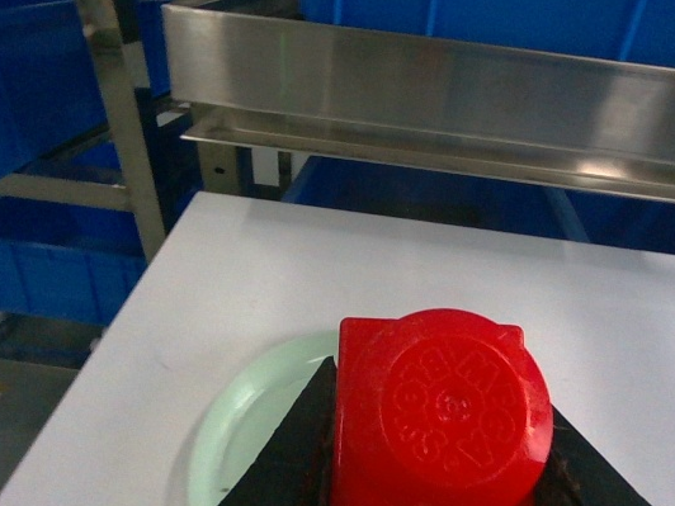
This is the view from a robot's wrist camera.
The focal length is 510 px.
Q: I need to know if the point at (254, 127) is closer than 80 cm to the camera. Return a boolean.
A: true
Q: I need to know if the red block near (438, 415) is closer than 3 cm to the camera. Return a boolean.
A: false
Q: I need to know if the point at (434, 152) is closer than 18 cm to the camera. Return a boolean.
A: false
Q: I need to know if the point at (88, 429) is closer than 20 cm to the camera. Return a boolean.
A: false
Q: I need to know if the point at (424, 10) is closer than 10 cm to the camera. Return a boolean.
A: false
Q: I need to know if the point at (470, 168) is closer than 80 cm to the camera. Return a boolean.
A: true
